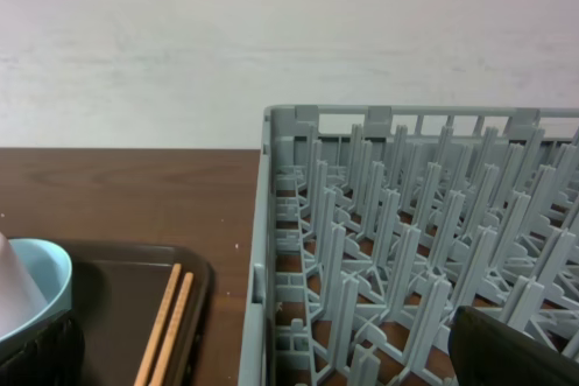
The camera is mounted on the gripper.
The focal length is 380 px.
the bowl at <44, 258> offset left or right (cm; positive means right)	-18
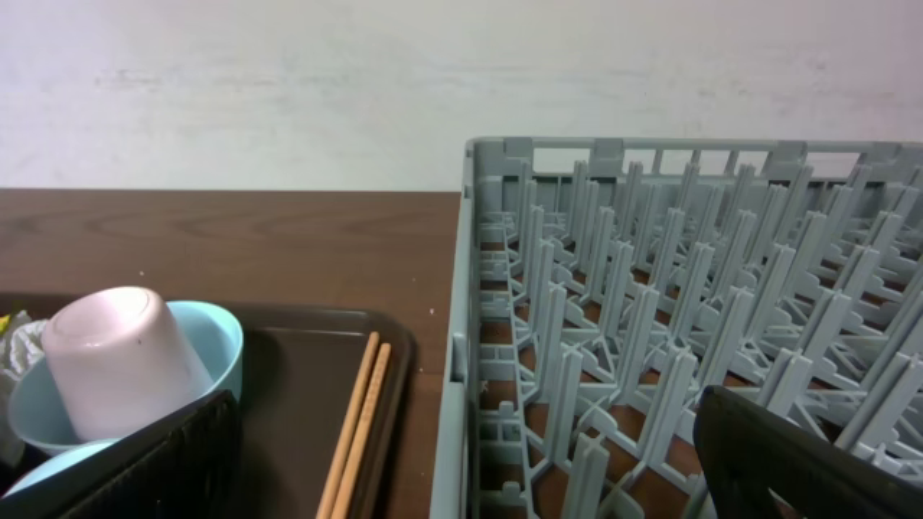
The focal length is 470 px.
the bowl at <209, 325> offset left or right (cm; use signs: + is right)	-17
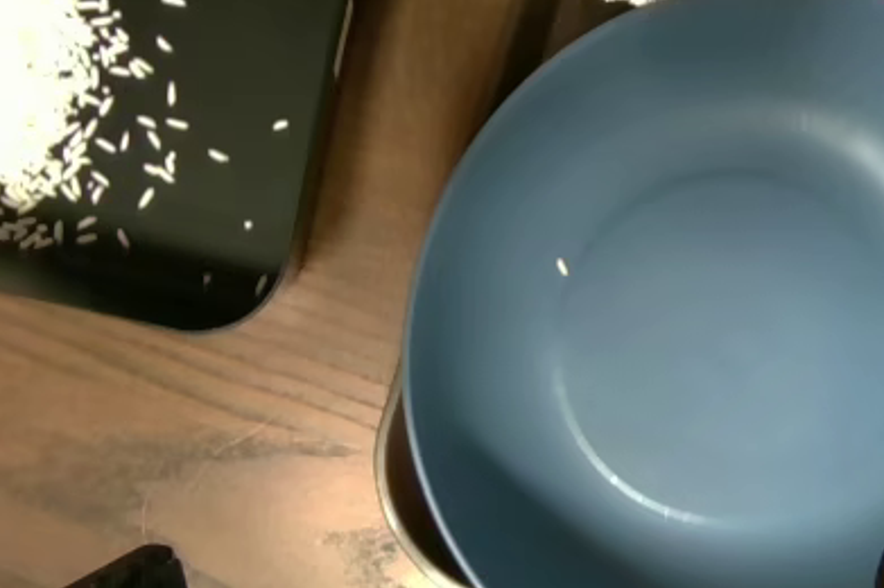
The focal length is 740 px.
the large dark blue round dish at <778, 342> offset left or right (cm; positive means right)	8
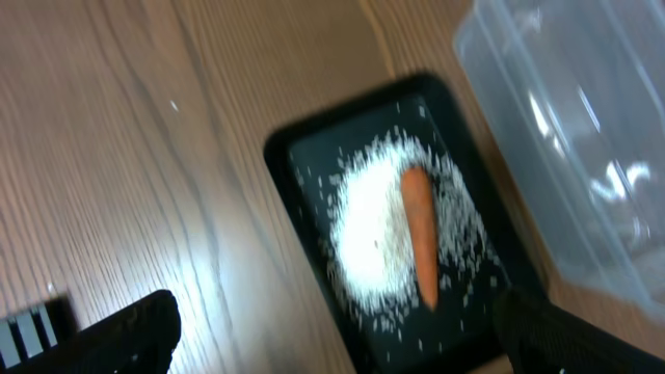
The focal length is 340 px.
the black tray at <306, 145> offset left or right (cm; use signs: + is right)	-3
